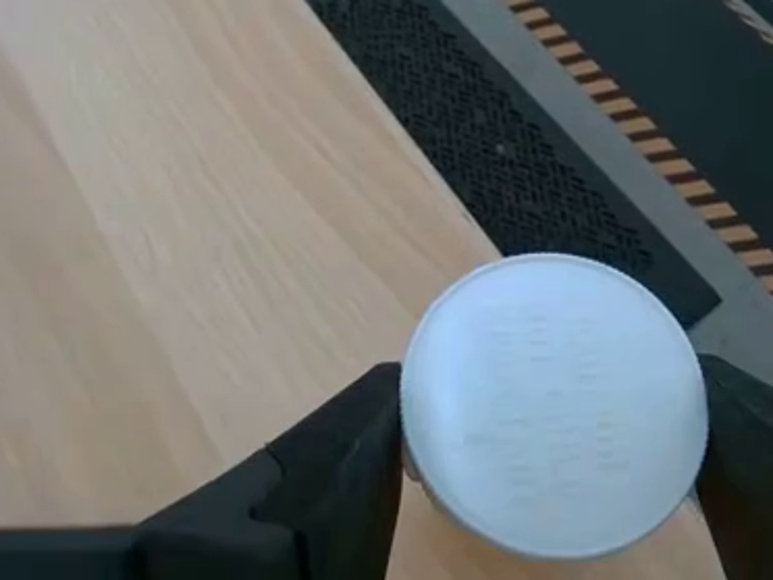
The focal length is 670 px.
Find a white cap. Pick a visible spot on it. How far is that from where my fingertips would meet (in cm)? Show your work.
Where the fingertips would meet: pixel (537, 390), depth ≈ 10.9 cm
White cap: pixel (553, 379), depth ≈ 9.5 cm
Forward = object depth - fingertip depth = 9.5 - 10.9 = -1.4 cm
Right of the fingertips ≈ 0.1 cm
Down from the fingertips ≈ -0.4 cm
Total distance = √(forward² + right² + down²) = √((-1.4)² + 0.1² + (-0.4)²) = 1.5 cm
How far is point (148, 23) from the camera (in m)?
0.21
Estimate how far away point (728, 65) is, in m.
1.60
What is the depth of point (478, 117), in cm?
74.6
